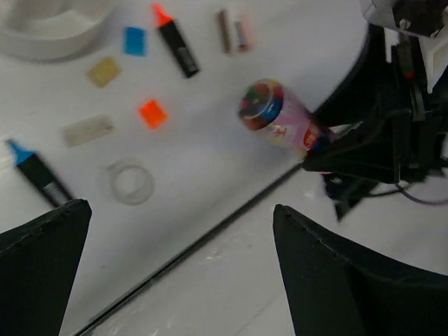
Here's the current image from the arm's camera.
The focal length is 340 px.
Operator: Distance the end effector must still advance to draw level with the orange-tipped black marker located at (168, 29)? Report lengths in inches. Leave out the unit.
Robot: 12.9
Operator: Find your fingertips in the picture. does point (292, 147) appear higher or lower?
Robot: higher
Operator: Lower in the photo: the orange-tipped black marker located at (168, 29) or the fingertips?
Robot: the fingertips
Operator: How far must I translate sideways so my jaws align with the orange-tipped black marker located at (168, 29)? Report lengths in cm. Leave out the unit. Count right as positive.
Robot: -2.7
